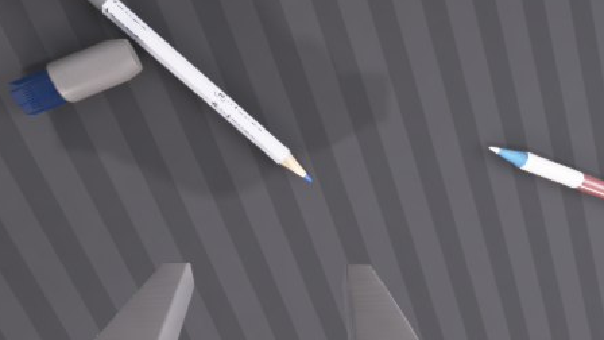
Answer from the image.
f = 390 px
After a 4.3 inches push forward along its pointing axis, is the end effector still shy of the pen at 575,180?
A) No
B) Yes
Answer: A)
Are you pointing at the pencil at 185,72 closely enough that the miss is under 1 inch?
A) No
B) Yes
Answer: A)
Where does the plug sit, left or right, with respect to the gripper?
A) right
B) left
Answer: B)
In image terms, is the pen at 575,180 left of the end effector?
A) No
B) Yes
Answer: A)
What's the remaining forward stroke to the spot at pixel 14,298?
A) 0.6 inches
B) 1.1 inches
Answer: B)
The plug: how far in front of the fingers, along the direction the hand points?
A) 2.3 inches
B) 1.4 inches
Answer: A)
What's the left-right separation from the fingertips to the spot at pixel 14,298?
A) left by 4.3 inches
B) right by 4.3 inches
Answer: A)
